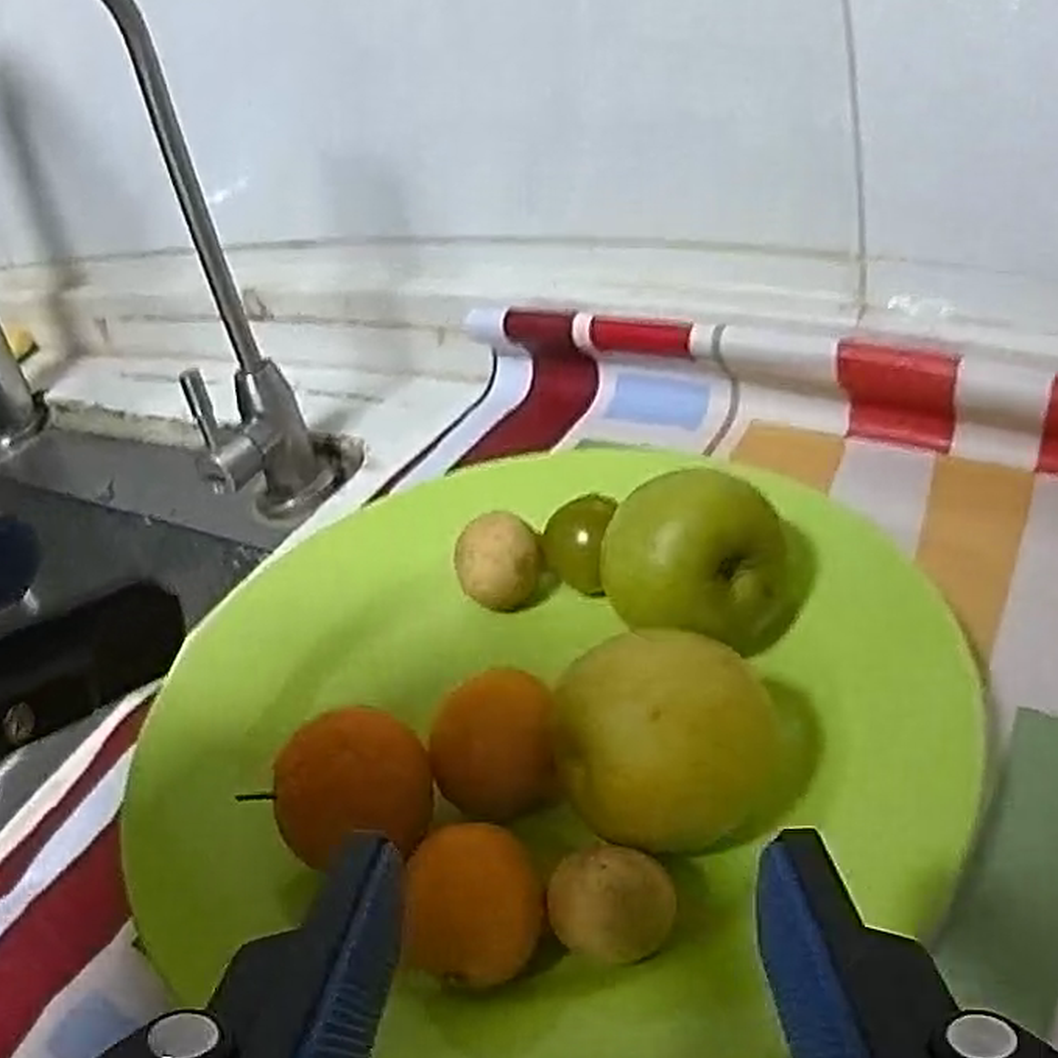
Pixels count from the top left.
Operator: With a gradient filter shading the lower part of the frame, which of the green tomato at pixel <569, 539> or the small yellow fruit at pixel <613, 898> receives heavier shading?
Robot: the small yellow fruit
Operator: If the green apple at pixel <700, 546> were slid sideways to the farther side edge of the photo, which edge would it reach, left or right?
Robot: left
